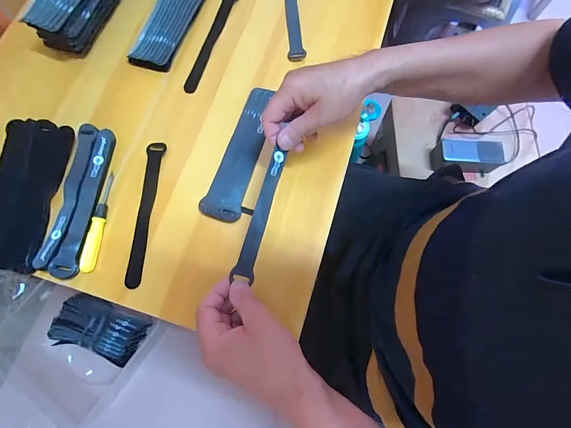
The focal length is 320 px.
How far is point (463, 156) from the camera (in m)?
0.65
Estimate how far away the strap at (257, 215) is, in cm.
35.9
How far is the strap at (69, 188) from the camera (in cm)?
40.7
